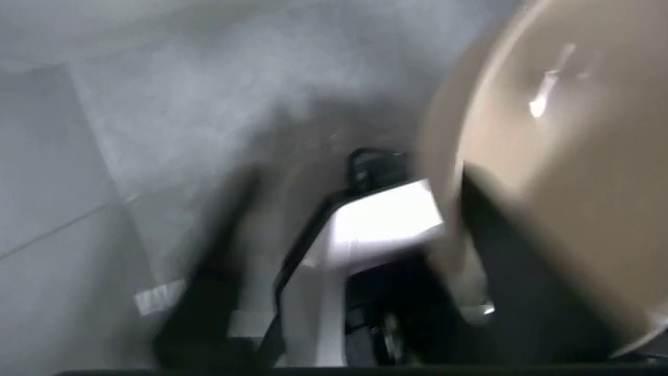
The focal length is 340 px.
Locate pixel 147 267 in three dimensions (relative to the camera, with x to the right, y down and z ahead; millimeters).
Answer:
(-342, 139, 618)

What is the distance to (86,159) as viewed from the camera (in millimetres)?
521

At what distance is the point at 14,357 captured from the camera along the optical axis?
336mm

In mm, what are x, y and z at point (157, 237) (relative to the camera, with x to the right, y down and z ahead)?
(-327, 84, 623)

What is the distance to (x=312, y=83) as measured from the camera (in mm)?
596

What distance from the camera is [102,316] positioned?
1.550ft

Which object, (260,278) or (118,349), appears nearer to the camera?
(118,349)

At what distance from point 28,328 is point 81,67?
0.39m

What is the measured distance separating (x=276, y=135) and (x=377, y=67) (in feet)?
0.72

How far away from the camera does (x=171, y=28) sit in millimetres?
535

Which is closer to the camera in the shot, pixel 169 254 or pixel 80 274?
pixel 80 274

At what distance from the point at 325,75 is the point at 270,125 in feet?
0.43

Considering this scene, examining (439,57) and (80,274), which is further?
(439,57)

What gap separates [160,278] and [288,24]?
0.52m

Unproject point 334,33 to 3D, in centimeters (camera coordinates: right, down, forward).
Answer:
(0.1, -27.2, 58.2)

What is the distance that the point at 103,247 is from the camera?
1.677 ft

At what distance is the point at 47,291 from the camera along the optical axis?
393mm

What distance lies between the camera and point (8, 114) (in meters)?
0.41

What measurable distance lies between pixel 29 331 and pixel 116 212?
0.24m

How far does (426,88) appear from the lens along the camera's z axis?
633 millimetres

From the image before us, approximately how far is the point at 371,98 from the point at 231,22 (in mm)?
268
